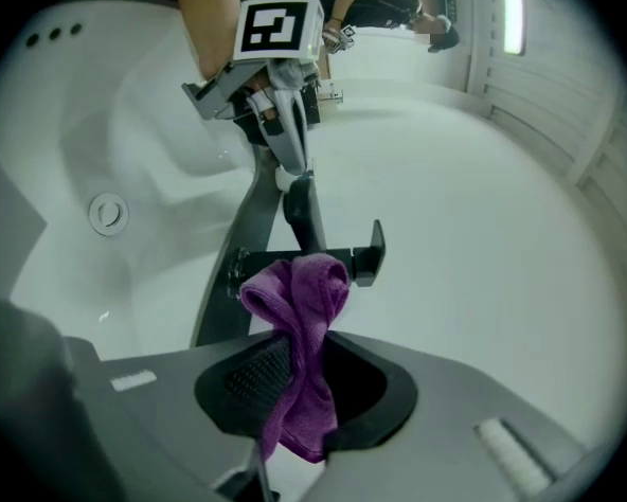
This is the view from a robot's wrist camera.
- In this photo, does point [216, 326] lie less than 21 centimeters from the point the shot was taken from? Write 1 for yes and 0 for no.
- 1
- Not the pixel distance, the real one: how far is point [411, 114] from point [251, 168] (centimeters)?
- Around 114.0 centimeters
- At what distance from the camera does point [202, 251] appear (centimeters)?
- Around 17.9 centimeters
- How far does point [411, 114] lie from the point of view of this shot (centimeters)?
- Around 74.5 centimeters
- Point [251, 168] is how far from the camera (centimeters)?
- Around 27.4 centimeters
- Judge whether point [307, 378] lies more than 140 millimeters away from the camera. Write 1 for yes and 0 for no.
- 0
